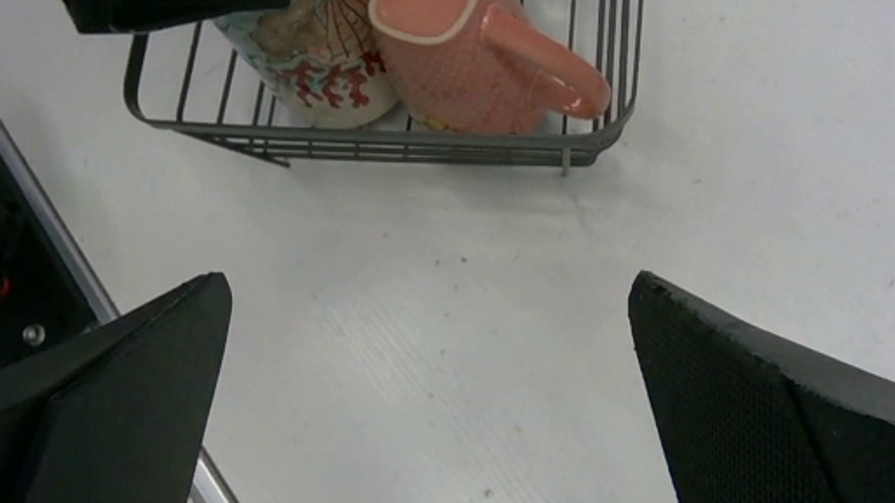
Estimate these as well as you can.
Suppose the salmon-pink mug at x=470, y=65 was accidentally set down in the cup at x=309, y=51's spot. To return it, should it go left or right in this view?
right
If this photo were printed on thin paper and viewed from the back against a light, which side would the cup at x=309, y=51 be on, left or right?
right
